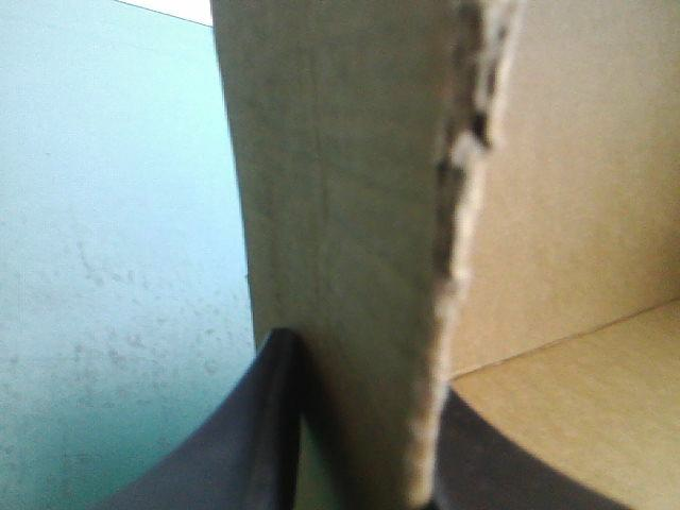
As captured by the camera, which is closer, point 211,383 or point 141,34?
point 211,383

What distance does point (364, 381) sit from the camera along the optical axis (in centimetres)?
8.1

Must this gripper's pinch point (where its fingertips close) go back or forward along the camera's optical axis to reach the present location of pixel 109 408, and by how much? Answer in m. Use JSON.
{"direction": "forward", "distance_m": 0.199}

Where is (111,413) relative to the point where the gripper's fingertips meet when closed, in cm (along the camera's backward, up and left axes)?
(-19.8, -8.0, 13.6)

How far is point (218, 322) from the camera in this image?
0.385 meters

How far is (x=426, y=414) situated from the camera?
6.9cm

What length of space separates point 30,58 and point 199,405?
0.303 m

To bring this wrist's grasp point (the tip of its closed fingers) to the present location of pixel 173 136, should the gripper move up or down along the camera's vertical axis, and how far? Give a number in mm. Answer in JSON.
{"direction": "up", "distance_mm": 112}

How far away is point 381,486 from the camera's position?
8.1cm

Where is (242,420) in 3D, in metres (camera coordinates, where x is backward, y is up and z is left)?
(-0.079, -0.029, 0.014)

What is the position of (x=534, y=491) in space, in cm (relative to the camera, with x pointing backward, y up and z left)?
(-6.0, -3.0, -2.2)

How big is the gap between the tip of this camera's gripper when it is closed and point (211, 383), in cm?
26.5

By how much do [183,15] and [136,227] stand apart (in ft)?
0.894

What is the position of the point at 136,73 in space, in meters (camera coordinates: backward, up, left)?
(-0.472, 0.138, 0.177)

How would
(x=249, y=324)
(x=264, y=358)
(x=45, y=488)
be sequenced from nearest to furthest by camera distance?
(x=264, y=358) < (x=45, y=488) < (x=249, y=324)

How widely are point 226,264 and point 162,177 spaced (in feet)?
0.292

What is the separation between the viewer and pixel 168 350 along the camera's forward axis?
35.6 centimetres

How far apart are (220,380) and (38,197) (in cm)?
17.8

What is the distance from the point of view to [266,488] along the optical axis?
0.203 feet

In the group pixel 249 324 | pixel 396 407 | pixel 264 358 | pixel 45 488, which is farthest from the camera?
pixel 249 324

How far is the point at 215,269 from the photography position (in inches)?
16.06

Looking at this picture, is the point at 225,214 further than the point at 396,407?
Yes

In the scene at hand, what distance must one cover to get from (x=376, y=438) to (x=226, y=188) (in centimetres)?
39.6

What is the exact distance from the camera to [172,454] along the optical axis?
0.234 feet

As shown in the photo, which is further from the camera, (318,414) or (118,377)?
(118,377)

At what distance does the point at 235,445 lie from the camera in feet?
0.238

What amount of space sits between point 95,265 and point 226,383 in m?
0.121
